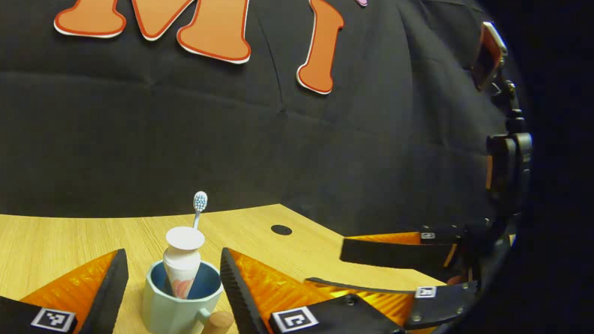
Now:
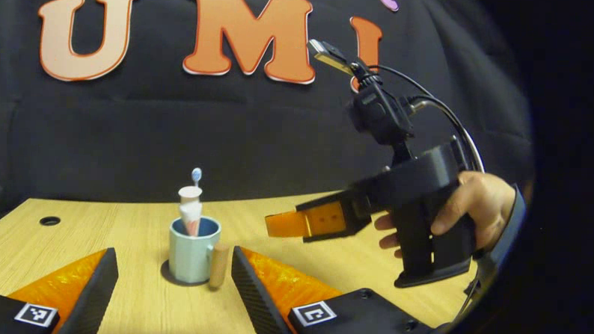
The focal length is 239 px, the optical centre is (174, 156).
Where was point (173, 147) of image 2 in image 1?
[28, 142]
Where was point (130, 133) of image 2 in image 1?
out of view
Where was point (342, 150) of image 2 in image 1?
[275, 158]
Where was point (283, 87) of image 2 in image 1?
[202, 64]
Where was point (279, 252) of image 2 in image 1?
hidden
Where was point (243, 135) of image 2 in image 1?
[131, 129]
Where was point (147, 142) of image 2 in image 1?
out of view
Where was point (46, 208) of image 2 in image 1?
out of view
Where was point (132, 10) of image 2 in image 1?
out of view
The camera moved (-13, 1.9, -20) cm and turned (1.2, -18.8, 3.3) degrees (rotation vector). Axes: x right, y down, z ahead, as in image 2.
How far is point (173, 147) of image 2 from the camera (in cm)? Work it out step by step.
Same point in image 1: (28, 142)
Lens distortion: too large to triangulate
Estimated depth ≈ 64.7 cm
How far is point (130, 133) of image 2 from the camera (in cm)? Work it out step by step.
Same point in image 1: out of view, so can't triangulate
Estimated depth ≈ 62.8 cm
